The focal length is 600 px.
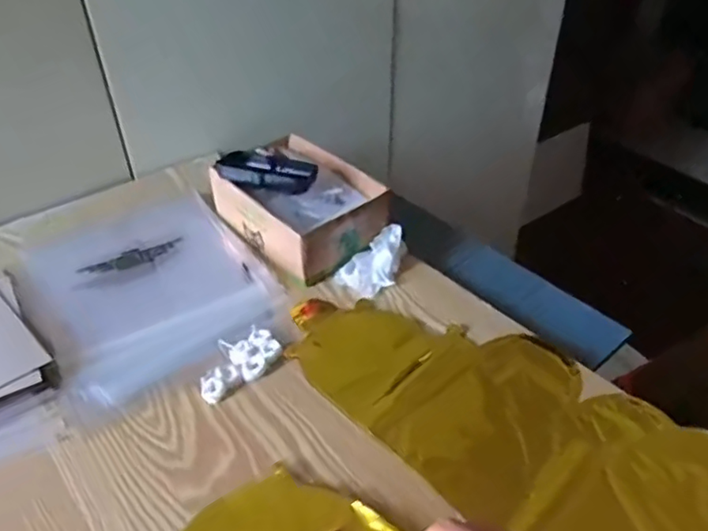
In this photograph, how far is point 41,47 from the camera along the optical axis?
2.284 feet

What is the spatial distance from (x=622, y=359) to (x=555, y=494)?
705 millimetres

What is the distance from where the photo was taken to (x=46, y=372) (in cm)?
52.9

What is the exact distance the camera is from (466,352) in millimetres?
554

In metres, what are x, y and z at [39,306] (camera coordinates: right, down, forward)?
(-0.313, 0.041, 0.604)

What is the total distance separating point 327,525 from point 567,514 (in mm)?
187

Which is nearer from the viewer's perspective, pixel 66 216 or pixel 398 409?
pixel 398 409

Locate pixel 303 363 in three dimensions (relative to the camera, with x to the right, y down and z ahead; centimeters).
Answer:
(-4.7, 9.0, 55.4)

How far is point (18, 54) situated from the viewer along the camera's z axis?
2.247 feet

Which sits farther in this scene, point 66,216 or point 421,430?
point 66,216

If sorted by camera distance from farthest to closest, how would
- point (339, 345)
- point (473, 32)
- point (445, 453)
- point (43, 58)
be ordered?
point (473, 32)
point (43, 58)
point (339, 345)
point (445, 453)

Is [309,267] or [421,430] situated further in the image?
[309,267]

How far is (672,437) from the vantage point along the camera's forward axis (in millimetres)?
481

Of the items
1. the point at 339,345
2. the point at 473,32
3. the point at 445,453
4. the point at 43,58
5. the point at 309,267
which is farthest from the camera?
the point at 473,32

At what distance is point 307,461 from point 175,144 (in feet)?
1.90

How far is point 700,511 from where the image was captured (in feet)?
1.45

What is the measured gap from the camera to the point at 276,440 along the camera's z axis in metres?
0.49

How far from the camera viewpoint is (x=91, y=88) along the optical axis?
0.75 m

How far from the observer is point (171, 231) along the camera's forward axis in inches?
28.07

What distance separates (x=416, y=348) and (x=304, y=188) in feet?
0.73

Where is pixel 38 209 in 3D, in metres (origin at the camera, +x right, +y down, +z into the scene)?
(-0.397, -0.071, 0.765)

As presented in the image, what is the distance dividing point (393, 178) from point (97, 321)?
0.73 metres

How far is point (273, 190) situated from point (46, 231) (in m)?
0.29
